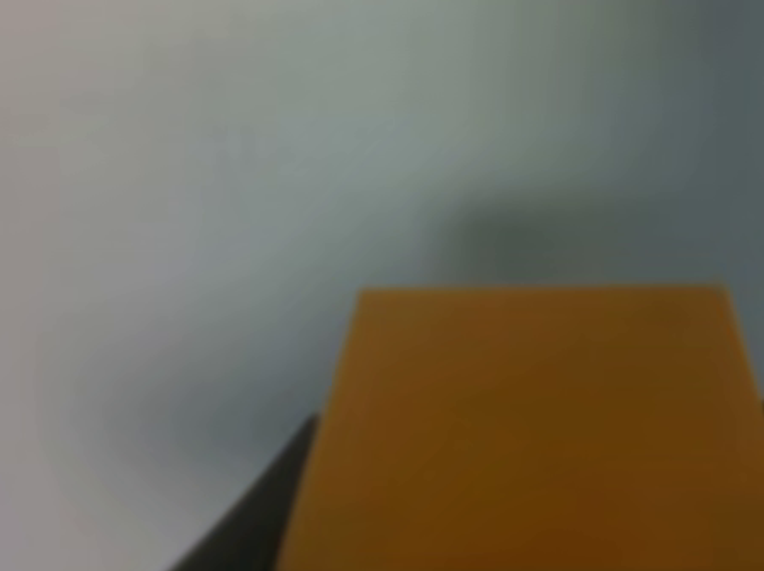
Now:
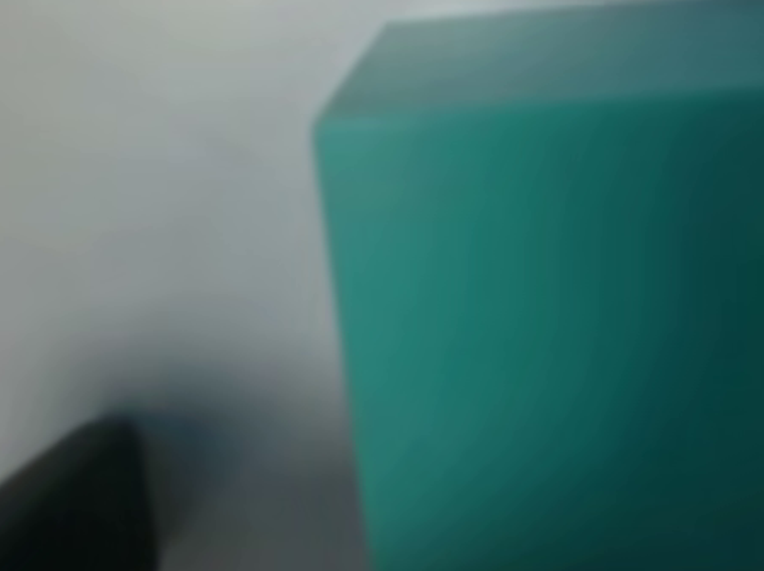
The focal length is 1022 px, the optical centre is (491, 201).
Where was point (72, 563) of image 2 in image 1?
on the gripper
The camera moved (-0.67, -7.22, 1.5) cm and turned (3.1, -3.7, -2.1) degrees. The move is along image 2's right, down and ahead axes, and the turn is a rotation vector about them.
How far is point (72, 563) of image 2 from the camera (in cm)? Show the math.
Same point in image 1: it moves with the camera, so can't triangulate
Depth ~ 10.0 cm
